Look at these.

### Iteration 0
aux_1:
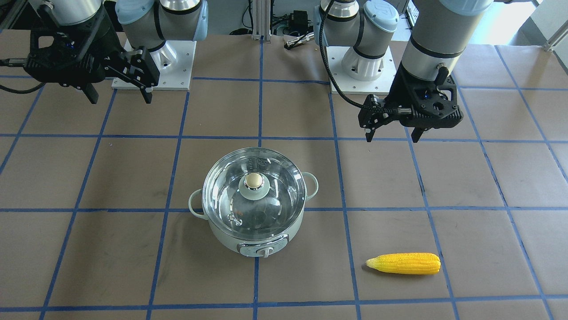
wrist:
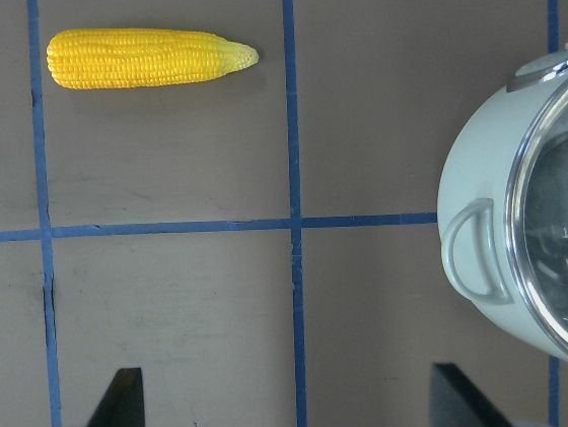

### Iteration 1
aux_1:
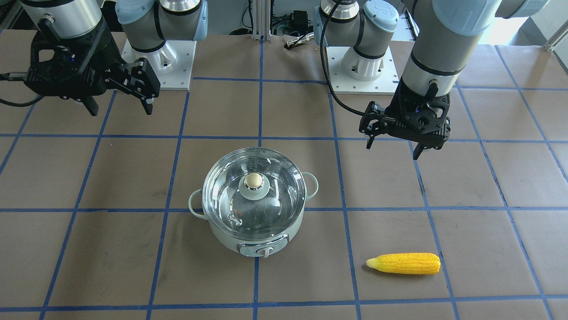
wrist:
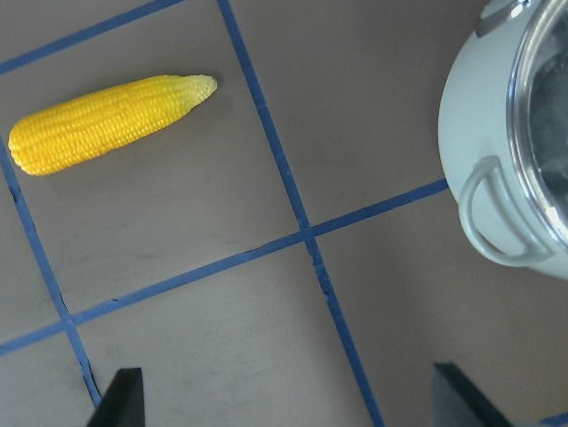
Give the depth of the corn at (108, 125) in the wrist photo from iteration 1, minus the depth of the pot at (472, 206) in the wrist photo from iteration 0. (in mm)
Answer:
59
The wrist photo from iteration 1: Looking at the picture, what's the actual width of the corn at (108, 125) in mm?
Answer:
48
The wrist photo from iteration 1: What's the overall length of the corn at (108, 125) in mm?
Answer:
182
